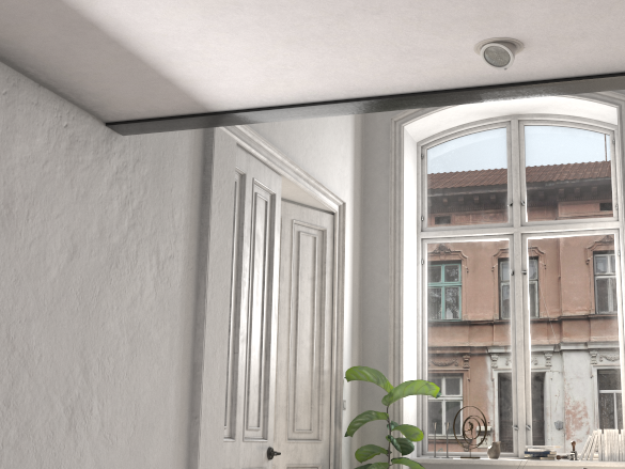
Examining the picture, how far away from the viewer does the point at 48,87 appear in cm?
393

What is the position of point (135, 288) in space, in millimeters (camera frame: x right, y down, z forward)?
(-836, 258, 4533)

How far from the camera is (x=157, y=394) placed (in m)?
4.68

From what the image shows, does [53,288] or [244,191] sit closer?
[53,288]

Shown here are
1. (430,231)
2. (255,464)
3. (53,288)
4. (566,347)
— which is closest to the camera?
(53,288)

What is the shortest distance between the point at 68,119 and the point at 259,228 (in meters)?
2.15

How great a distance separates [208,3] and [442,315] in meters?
5.48

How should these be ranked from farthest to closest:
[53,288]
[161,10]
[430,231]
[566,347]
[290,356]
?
1. [430,231]
2. [566,347]
3. [290,356]
4. [53,288]
5. [161,10]

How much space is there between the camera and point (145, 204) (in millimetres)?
4670

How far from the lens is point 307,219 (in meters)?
7.19

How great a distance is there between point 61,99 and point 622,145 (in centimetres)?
492

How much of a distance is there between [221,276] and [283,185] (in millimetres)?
1430

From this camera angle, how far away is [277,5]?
3135 millimetres

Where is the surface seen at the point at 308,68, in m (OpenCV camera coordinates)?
(-0.02, -0.64, 3.66)

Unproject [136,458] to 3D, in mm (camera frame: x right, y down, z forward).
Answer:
(-819, 1045, 4467)

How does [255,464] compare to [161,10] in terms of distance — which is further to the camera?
[255,464]

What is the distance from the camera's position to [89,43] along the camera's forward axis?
3.49 meters

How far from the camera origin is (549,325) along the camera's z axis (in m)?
7.88

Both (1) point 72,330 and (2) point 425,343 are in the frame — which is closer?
(1) point 72,330

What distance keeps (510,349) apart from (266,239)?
2825mm

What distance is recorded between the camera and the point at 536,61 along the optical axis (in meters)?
3.51

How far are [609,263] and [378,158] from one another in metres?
2.14

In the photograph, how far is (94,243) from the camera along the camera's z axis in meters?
4.23
